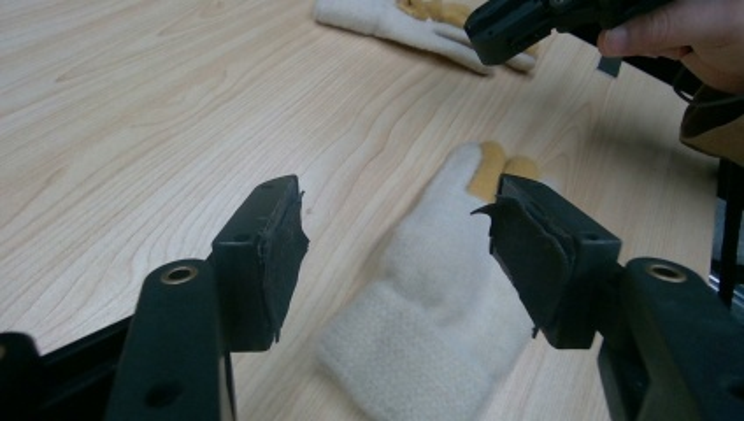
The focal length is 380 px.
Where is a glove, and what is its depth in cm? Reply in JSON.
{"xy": [422, 344], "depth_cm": 18.1}
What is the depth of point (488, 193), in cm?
23.8
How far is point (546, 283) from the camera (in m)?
0.083
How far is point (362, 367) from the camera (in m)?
0.173
